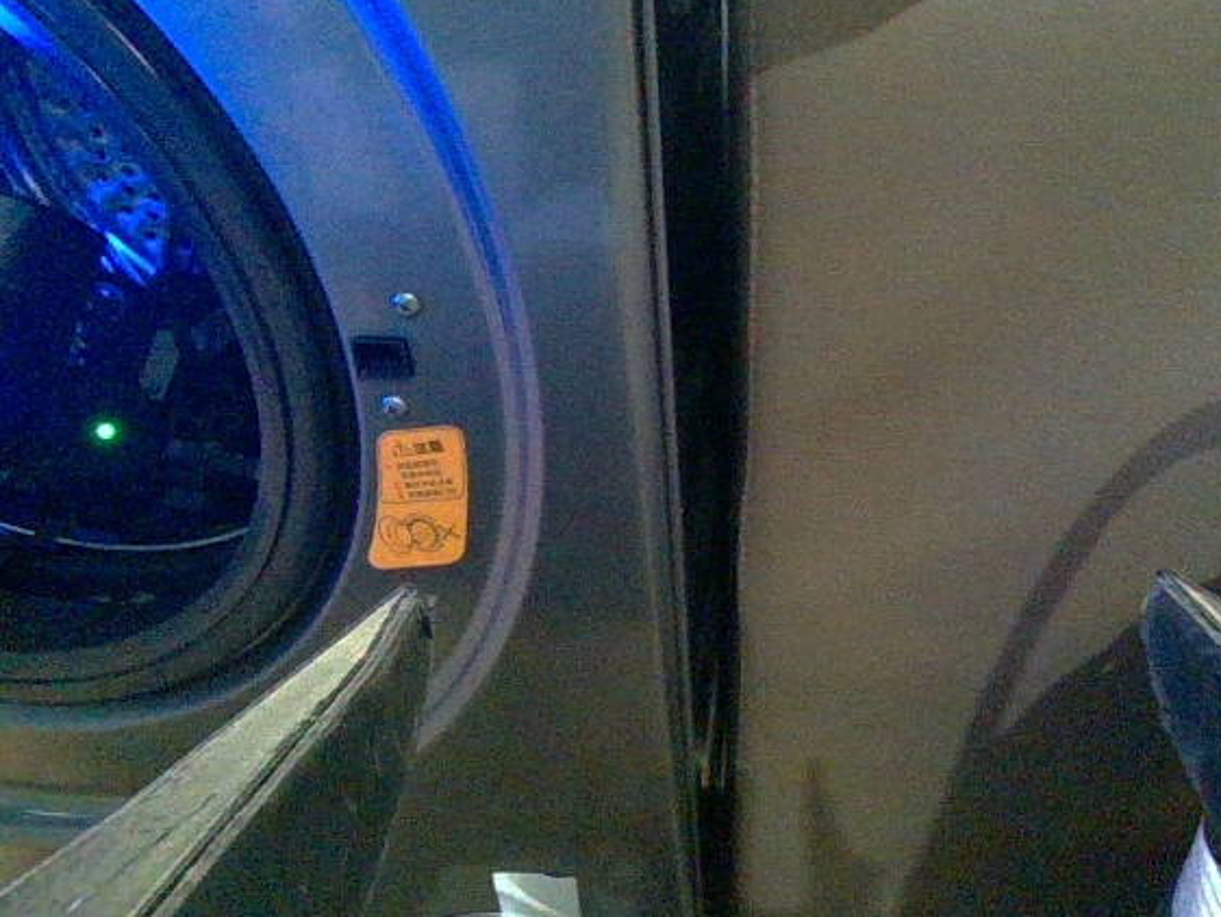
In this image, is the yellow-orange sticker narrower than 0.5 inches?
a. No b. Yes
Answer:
a
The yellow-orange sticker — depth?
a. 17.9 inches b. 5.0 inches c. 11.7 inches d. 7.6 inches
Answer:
c
